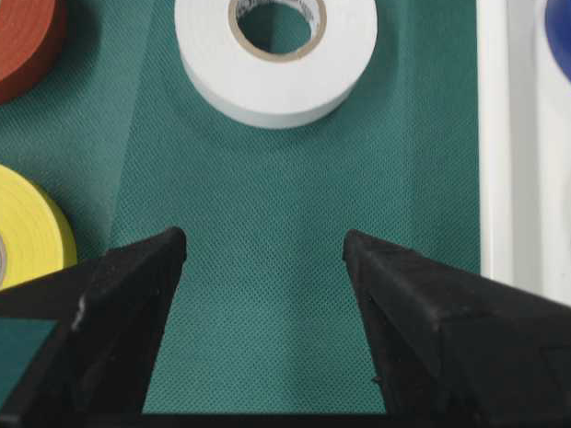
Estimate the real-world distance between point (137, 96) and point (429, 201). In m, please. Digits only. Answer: 0.121
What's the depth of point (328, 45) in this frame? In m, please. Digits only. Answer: 0.223
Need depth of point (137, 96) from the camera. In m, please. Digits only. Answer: 0.233
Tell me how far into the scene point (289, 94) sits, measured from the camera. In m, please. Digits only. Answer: 0.219
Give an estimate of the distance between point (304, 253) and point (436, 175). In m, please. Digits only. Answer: 0.061
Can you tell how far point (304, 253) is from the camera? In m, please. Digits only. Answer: 0.228
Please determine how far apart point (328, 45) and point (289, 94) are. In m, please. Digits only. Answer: 0.024
